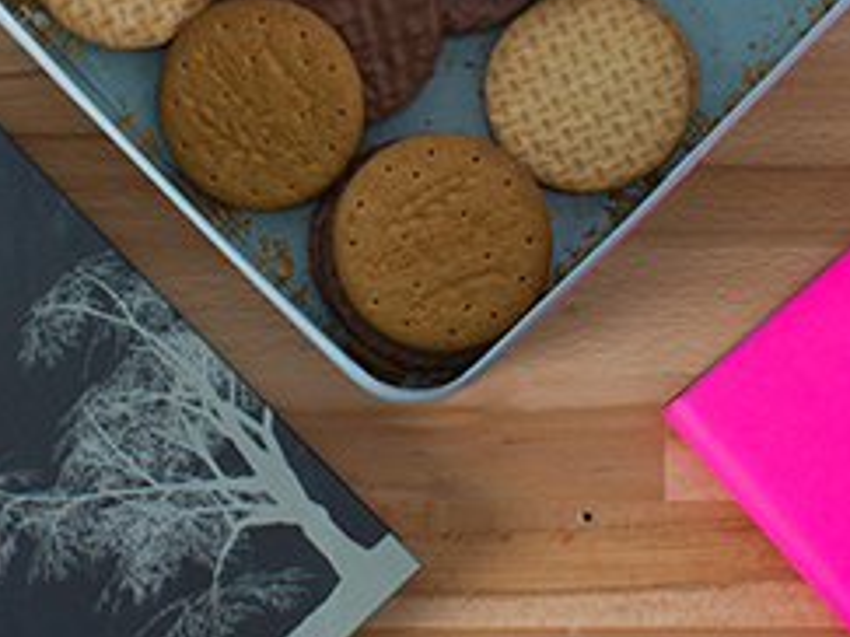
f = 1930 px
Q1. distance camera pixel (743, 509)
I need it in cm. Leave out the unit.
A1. 59.0

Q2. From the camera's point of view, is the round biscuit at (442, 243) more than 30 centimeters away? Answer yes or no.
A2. Yes

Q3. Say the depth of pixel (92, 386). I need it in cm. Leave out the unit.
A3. 57.6

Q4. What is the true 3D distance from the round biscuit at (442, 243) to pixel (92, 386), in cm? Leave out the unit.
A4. 11.3

